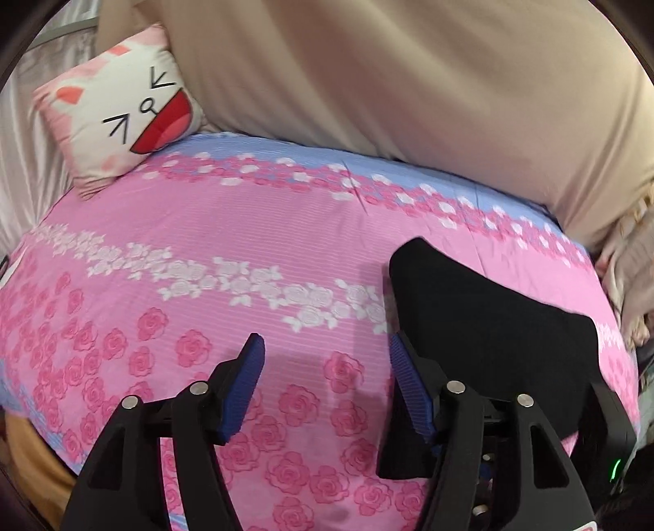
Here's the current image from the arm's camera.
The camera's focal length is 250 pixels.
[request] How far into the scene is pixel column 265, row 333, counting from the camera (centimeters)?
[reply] around 22.5 centimeters
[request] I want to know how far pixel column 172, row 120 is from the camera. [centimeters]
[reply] around 41.2 centimeters
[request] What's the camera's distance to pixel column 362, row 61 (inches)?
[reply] around 12.2 inches
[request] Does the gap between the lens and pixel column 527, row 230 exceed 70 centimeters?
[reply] no
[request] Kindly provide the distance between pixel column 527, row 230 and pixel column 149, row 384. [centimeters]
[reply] around 70.2 centimeters
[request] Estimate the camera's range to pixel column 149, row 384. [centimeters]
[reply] around 16.5 centimeters
